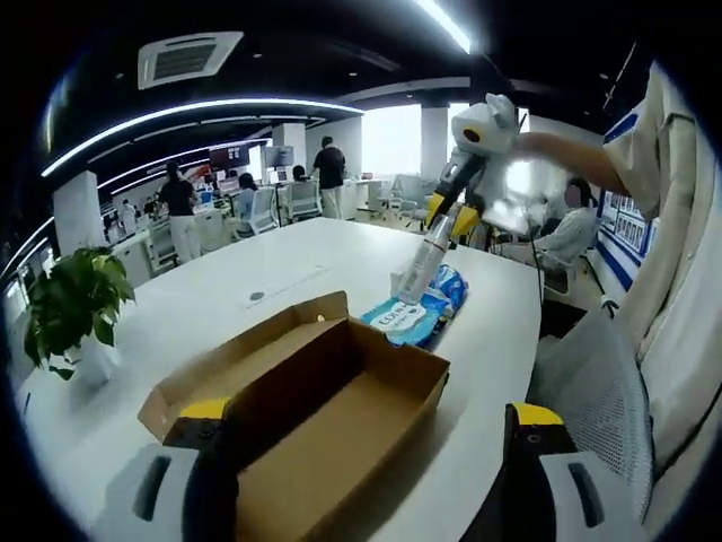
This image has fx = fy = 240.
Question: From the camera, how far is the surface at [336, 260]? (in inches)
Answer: about 28.8 inches

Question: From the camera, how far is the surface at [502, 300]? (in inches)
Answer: about 20.6 inches

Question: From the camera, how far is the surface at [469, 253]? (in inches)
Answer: about 31.4 inches

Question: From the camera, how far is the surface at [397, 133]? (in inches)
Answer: about 163.6 inches

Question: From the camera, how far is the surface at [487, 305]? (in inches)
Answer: about 20.0 inches

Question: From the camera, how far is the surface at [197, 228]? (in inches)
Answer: about 85.5 inches

